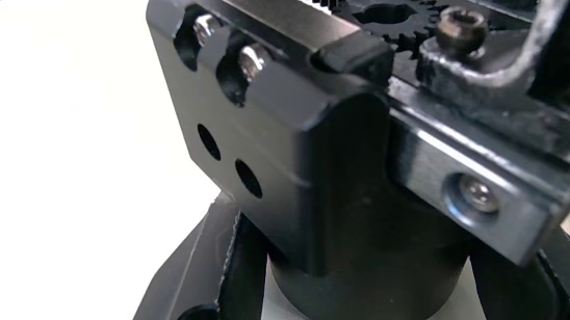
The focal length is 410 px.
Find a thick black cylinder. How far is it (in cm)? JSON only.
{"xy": [387, 293], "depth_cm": 7.4}
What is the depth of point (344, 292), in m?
0.074
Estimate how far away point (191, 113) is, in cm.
6.1
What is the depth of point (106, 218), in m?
0.108
